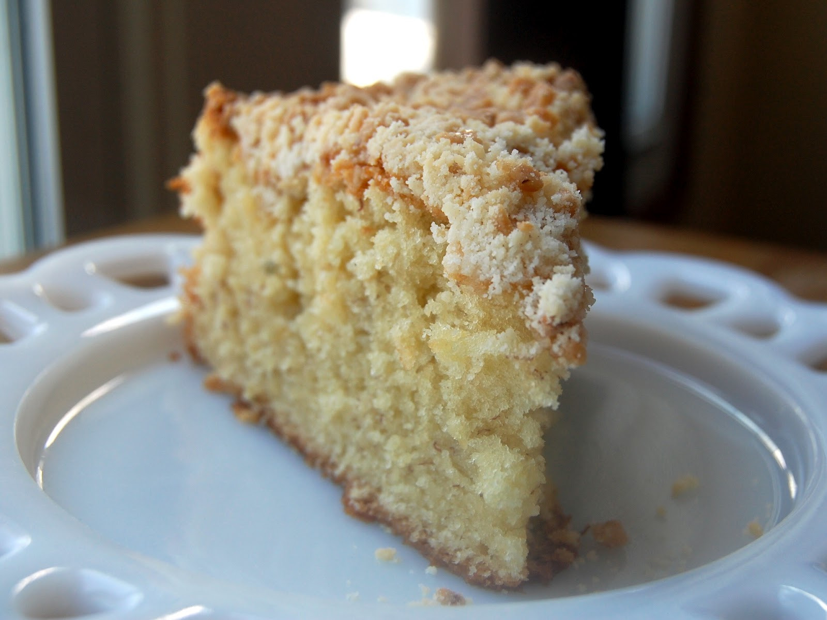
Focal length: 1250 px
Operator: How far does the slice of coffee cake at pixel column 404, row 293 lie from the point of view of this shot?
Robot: about 0.178 m
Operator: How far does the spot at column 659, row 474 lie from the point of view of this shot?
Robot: about 0.188 m
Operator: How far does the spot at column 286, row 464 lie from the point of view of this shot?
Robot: about 0.197 m
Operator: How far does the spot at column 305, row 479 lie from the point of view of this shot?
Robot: about 0.193 m
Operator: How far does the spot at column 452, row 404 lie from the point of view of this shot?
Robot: about 0.173 m
